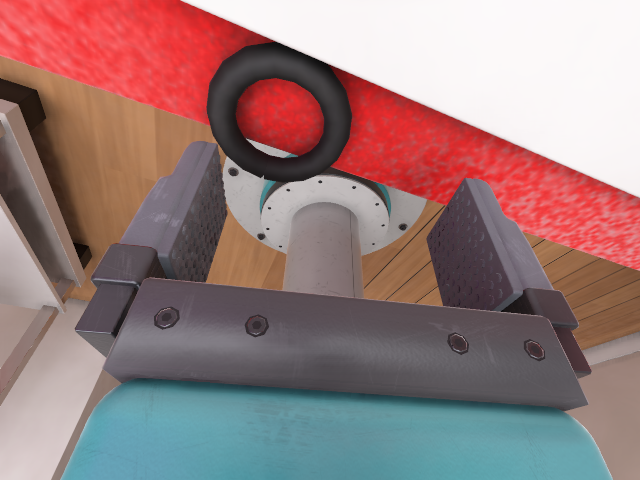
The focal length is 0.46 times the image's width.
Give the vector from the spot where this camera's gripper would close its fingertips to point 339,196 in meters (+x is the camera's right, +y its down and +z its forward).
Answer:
(0.036, -0.078, 0.547)

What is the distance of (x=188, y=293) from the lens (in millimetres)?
65

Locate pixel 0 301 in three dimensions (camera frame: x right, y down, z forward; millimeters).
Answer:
(-987, 190, 941)

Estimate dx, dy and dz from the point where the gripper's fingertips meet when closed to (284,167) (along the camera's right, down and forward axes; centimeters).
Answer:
(-2.4, -1.6, 1.5)

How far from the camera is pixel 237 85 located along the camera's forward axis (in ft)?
0.38

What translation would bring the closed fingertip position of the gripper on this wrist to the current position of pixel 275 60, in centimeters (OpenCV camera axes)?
(-2.3, -4.5, -2.3)

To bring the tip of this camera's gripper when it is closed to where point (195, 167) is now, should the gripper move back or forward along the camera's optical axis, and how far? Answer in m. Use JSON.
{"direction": "back", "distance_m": 0.029}

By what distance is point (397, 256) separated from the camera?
1072 mm

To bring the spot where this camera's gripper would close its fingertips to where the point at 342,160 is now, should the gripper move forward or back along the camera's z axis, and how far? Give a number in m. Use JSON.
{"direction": "forward", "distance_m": 0.022}

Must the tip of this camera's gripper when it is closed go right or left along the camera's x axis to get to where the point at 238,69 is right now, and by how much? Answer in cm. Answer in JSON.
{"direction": "left", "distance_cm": 3.7}

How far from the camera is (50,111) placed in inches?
27.18

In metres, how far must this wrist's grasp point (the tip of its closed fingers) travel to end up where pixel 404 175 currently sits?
0.05

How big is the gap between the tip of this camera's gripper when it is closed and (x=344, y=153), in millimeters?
31

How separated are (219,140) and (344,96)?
0.06 metres

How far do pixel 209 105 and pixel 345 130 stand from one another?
0.06m

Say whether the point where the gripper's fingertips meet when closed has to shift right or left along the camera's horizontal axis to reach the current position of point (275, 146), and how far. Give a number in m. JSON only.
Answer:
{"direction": "left", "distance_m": 0.029}

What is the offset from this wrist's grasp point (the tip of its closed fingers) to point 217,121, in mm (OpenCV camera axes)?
(-49, -30, -4)

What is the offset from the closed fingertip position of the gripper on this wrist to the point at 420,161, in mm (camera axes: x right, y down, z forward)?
(43, -21, 22)

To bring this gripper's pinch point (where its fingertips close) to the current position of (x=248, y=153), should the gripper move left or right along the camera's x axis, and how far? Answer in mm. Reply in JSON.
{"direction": "left", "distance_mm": 40}

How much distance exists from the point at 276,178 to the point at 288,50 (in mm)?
55
